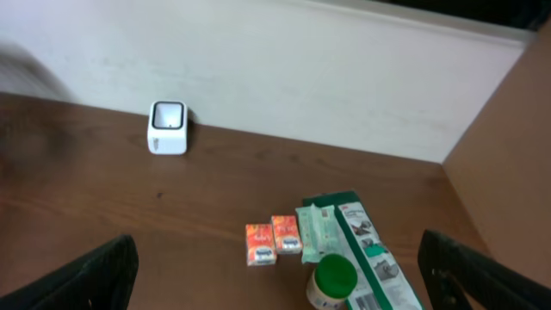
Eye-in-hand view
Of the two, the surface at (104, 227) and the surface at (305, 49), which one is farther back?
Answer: the surface at (305, 49)
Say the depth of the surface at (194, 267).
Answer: 50.2 cm
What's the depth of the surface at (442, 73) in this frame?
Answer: 66.6 cm
